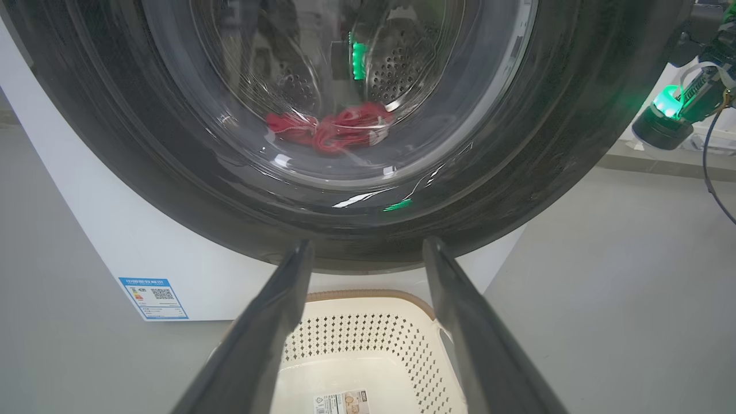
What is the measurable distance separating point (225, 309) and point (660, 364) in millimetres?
791

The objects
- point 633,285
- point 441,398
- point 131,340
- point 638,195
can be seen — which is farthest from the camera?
point 638,195

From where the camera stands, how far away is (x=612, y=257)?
72.6 centimetres

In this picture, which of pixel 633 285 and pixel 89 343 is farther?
pixel 633 285

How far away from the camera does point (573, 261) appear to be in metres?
0.699

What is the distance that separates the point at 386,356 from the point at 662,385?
0.501 meters

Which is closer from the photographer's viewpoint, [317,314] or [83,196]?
[83,196]

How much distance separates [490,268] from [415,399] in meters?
0.229

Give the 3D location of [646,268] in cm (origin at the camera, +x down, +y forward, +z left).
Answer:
(17.9, 70.4, -73.0)

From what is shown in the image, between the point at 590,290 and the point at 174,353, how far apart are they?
0.841 metres

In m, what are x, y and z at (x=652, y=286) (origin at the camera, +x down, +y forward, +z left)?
(0.212, 0.655, -0.698)

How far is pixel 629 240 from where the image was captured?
2.603 feet

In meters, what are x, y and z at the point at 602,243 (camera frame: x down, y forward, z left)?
(0.122, 0.772, -0.662)

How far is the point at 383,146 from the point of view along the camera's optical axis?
343 mm

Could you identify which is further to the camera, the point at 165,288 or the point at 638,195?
the point at 638,195

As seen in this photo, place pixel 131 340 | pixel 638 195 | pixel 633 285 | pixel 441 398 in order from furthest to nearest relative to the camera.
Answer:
pixel 638 195 > pixel 633 285 > pixel 131 340 > pixel 441 398

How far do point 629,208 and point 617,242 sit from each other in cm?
26.0

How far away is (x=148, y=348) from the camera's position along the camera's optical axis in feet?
1.398

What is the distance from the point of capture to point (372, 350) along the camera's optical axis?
0.449 m

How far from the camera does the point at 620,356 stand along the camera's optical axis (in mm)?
499

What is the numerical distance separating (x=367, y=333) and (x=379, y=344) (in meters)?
0.033

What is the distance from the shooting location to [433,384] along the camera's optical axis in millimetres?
377

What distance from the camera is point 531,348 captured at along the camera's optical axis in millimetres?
498
